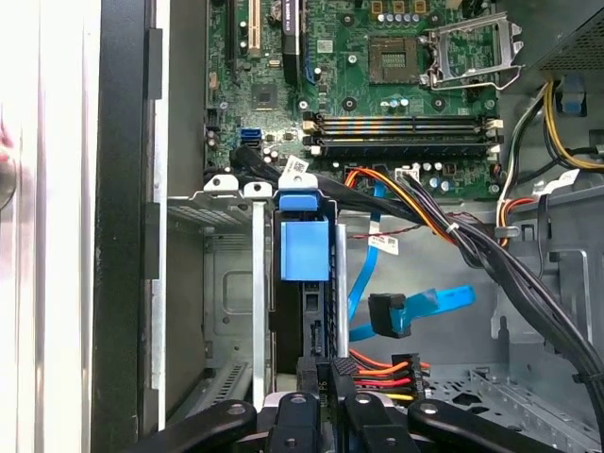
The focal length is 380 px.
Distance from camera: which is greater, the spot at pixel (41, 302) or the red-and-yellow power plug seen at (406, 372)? spot at pixel (41, 302)
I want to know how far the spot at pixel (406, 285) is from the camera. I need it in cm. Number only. 32.1
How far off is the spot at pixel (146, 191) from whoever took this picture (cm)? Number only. 15.3
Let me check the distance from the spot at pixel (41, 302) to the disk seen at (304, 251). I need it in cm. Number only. 28.1
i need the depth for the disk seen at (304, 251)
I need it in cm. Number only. 16.4
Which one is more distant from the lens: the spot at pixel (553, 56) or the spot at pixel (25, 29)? spot at pixel (25, 29)
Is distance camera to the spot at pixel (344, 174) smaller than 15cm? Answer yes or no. No.
